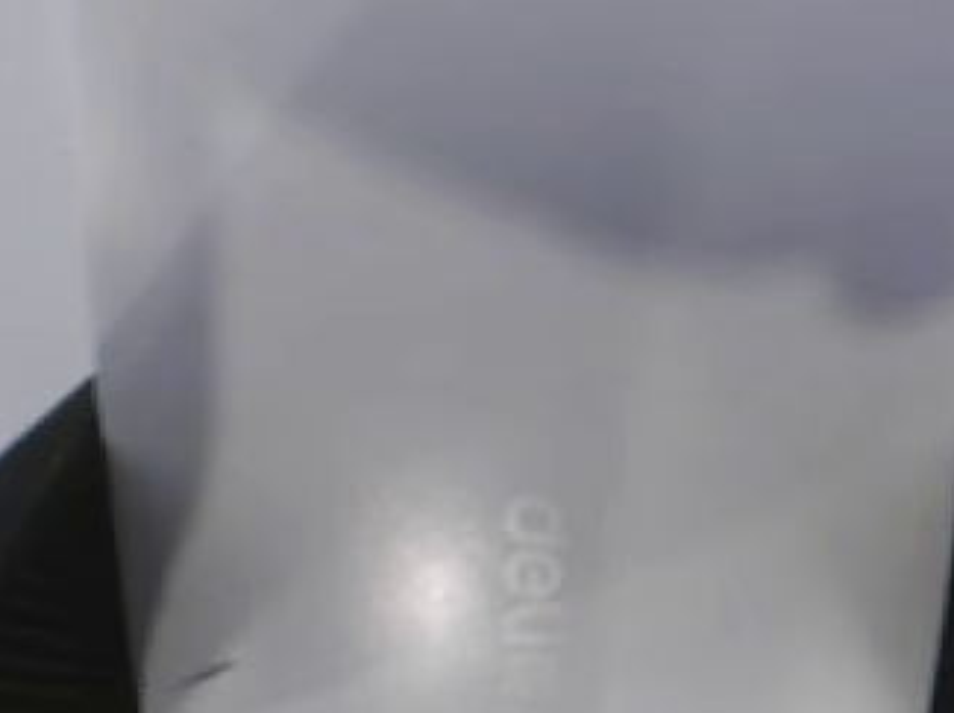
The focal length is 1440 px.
Q1. What move in the plane at right angles to the fingers makes the tool tip face the eraser at <538, 86> head-on in cm?
A1. 0.0 cm to the right, 4.0 cm up

Q2. Please report the distance between the lens and the eraser at <538, 86>. Give it in cm.
A2. 9.0 cm

